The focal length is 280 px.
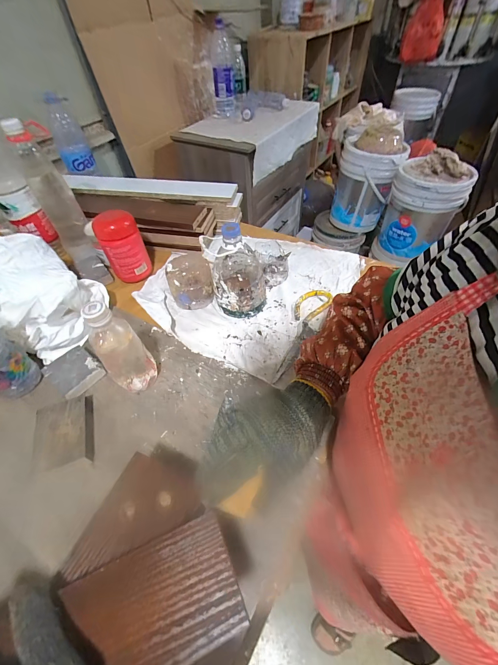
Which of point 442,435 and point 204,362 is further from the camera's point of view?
point 204,362

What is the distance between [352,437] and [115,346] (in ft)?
1.011

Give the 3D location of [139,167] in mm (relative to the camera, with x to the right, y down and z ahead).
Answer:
(-495, -740, 1257)

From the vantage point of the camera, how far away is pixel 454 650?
6.90 inches

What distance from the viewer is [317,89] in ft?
4.529

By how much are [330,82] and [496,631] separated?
6.282ft

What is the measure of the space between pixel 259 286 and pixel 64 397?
363mm

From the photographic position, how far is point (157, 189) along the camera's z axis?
75.5 cm

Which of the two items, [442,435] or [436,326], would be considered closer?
[442,435]

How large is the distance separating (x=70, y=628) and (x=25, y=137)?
28.53 inches

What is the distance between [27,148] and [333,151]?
5.995 feet

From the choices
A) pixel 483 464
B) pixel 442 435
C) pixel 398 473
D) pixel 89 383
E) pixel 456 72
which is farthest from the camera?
pixel 456 72

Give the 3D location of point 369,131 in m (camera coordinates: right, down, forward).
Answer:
(0.488, -0.810, 1.129)

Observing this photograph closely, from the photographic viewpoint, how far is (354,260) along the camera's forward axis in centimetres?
65.2

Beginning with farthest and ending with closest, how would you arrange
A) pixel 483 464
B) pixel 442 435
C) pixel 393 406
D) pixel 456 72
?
pixel 456 72 > pixel 393 406 > pixel 442 435 > pixel 483 464

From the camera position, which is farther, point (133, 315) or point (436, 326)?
point (133, 315)

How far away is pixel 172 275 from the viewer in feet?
1.716

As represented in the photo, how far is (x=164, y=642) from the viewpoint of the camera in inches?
8.35

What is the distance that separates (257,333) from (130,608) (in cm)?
38.5

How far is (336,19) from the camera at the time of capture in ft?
4.149

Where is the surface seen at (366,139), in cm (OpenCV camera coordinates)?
(48.6, -79.6, 115.2)

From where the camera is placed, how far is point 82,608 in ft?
0.741

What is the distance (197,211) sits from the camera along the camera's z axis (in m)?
0.666
